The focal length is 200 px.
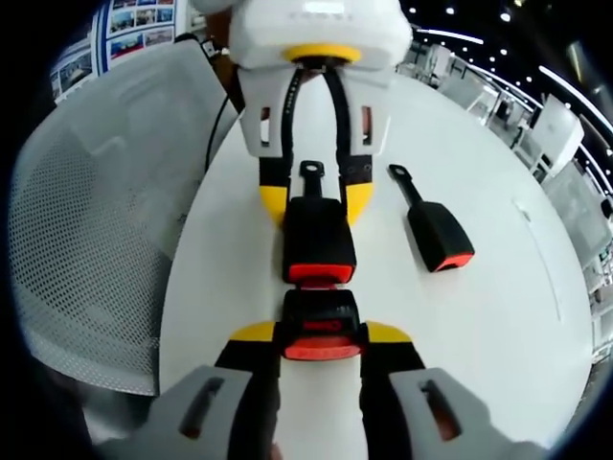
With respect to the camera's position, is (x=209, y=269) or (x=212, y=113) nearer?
(x=209, y=269)

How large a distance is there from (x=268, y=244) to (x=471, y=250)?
0.189 meters

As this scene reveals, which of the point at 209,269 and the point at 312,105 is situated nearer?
the point at 209,269

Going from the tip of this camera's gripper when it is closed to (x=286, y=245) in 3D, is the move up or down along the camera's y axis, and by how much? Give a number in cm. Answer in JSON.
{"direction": "up", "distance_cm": 5.4}

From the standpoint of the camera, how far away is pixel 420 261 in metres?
0.174

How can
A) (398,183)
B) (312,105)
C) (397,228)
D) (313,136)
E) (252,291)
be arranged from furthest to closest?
1. (312,105)
2. (313,136)
3. (398,183)
4. (397,228)
5. (252,291)

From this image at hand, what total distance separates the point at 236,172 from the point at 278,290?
0.494 feet

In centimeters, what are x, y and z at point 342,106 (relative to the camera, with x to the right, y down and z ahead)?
(1.9, -8.3, 11.2)

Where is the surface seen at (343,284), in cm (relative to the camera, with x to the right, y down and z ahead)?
(2.4, 3.8, 15.6)

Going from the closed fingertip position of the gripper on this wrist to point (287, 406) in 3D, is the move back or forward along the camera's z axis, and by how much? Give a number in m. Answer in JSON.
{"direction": "back", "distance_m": 0.026}

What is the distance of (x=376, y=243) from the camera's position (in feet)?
0.594

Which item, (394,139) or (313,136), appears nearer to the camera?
(313,136)

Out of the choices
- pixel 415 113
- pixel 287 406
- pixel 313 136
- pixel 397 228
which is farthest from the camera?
pixel 415 113

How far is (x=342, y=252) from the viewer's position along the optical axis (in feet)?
0.452

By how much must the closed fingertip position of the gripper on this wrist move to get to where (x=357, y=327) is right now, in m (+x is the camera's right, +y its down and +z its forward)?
(0.023, -0.006, -0.012)

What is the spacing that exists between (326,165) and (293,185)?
5.6 cm

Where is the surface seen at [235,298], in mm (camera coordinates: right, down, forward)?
(-59, 48, 141)

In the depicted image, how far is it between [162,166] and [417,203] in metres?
0.278

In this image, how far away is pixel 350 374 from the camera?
0.117 metres

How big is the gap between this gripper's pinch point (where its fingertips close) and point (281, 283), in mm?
47

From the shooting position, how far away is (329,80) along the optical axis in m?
0.103

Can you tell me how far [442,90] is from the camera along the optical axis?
3.585 ft

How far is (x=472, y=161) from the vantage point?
0.339 metres

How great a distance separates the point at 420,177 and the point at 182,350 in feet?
1.095

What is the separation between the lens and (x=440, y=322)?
14.1 centimetres

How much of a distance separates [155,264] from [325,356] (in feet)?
0.551

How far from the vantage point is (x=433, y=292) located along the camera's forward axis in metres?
0.157
